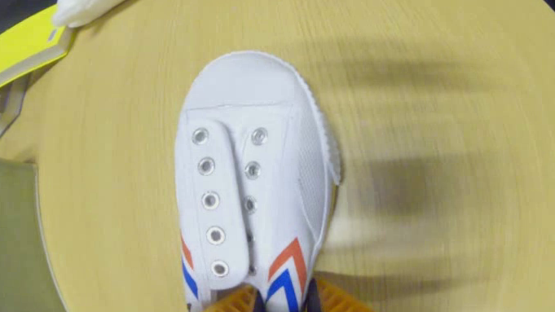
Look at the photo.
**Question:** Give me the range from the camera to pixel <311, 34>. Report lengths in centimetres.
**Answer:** 17.3 centimetres

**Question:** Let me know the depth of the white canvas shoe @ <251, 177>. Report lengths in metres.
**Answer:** 0.124 metres

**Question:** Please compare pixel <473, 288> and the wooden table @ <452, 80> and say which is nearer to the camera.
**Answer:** Pixel <473, 288>

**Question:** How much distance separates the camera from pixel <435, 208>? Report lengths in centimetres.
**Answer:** 12.2 centimetres

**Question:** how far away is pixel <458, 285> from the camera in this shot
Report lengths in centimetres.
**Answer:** 10.4 centimetres

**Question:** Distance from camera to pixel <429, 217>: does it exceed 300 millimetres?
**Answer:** No

